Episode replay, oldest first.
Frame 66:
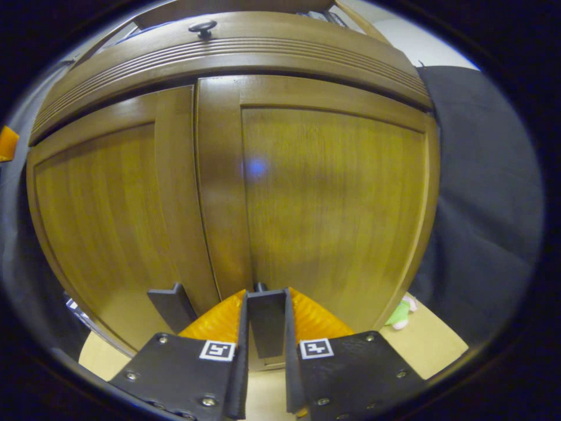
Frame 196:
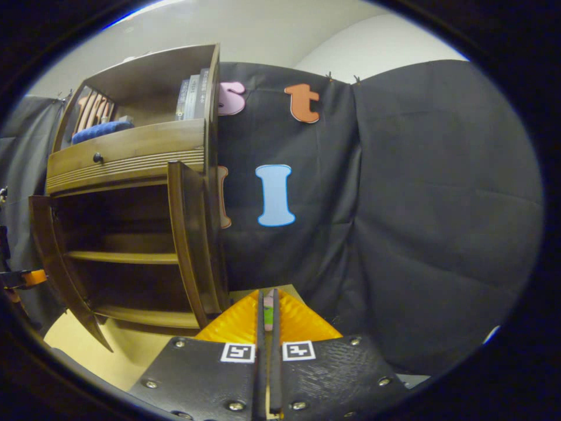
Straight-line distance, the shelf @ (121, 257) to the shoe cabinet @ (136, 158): 33 cm.
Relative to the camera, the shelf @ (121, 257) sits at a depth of 38 cm.
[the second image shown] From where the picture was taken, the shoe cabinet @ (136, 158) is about 30 cm away.
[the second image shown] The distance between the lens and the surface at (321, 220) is 89 cm.
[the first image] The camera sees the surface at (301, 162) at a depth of 14 cm.
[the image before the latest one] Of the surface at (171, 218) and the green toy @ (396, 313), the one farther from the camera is the green toy @ (396, 313).
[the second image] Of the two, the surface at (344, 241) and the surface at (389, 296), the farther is the surface at (344, 241).
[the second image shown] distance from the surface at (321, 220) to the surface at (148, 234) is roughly 78 cm
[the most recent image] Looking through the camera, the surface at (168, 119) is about 60 cm away.
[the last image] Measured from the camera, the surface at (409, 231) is 63 cm away.
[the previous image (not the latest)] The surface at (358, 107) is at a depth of 13 cm.
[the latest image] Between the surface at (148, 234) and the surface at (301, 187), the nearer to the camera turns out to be the surface at (148, 234).
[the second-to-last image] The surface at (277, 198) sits 14 cm from the camera.
